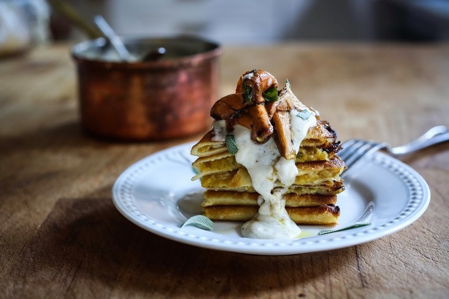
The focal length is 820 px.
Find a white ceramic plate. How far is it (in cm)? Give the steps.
Location: (181, 200)
Edge pixels: (114, 203), (427, 205)
Span in the image = sqrt((427 - 114)^2 + (205 - 203)^2) = 313 px
Actual span: about 23.1 cm
Depth = focal length * actual span / span in the image = 820 * 23.1 / 313 = 60.5 cm
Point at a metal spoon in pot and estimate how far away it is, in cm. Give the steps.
Location: (112, 37)
Edge pixels: (95, 15), (129, 60)
Span in the image = sqrt((129 - 95)^2 + (60 - 15)^2) = 56 px
Actual span: about 5.7 cm
Depth = focal length * actual span / span in the image = 820 * 5.7 / 56 = 83.5 cm
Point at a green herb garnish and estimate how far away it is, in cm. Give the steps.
Location: (345, 228)
Edge pixels: (318, 233), (371, 222)
Span in the image = sqrt((371 - 318)^2 + (233 - 222)^2) = 54 px
Actual span: about 3.6 cm
Depth = focal length * actual span / span in the image = 820 * 3.6 / 54 = 54.7 cm
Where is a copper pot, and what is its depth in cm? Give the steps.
Location: (147, 88)
Edge pixels: (79, 93), (217, 82)
Span in the image = sqrt((217 - 79)^2 + (93 - 82)^2) = 138 px
Actual span: about 13.3 cm
Depth = focal length * actual span / span in the image = 820 * 13.3 / 138 = 79.0 cm
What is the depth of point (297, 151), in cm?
58.3
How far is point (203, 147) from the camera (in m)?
0.595
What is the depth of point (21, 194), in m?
0.678
